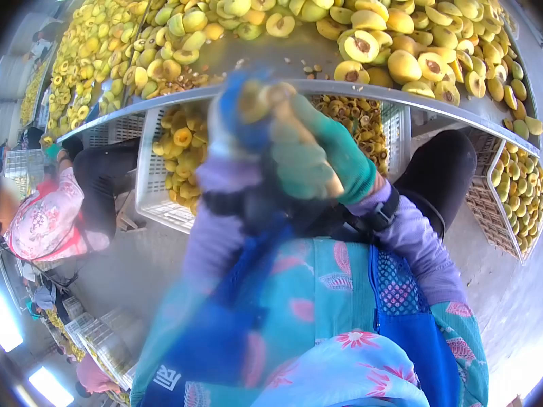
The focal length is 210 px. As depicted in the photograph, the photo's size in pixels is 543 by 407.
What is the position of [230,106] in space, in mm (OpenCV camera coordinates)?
(-54, -126, 246)

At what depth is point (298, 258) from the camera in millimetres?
243

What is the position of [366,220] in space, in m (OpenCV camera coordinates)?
(0.122, 0.022, 0.249)

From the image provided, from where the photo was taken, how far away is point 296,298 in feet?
0.651

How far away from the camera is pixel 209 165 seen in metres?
0.255

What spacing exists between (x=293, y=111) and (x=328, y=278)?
0.181 m

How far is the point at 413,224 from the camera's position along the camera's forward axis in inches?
8.82

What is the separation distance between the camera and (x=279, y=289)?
0.209 metres

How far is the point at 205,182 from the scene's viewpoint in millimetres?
256

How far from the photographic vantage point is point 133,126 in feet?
2.698

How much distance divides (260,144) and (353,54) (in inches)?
9.11

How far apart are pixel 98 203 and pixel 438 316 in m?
1.007

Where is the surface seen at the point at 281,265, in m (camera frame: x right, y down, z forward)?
(0.012, 0.072, 0.234)

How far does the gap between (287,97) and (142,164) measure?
0.662 metres

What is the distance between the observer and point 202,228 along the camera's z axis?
0.282m

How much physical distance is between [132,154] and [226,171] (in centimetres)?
67.9

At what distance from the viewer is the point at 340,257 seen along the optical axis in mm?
238
